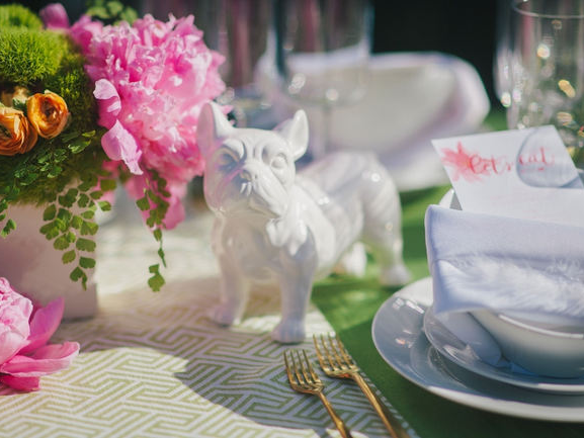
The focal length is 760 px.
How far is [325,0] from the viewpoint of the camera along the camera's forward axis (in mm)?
1147

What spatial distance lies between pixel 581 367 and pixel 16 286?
0.58 meters

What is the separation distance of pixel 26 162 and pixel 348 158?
14.9 inches

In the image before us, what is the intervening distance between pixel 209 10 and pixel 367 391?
64 centimetres

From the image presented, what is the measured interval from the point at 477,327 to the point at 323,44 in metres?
0.64

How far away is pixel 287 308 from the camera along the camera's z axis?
0.83 meters

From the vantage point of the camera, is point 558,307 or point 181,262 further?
point 181,262

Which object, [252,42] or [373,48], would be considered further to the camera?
[373,48]

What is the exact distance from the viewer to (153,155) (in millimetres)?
795

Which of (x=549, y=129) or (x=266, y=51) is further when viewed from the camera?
(x=266, y=51)

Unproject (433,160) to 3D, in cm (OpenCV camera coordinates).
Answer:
(23, -10, 125)

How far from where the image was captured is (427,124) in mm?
1300

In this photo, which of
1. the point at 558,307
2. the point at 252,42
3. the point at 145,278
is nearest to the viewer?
the point at 558,307

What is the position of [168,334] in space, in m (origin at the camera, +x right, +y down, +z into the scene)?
(-0.14, 0.13, 0.85)

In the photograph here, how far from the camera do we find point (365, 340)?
82 cm

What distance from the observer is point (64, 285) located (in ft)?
2.80

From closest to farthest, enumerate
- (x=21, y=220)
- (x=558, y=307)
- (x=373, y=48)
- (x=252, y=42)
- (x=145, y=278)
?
(x=558, y=307) < (x=21, y=220) < (x=145, y=278) < (x=252, y=42) < (x=373, y=48)

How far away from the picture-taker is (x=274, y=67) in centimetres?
121

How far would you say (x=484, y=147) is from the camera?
0.82m

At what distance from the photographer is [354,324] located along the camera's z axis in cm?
86

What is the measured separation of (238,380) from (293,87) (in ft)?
1.92

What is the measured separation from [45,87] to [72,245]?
0.57 ft

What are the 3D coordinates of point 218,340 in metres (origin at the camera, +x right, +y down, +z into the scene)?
(-0.08, 0.13, 0.84)
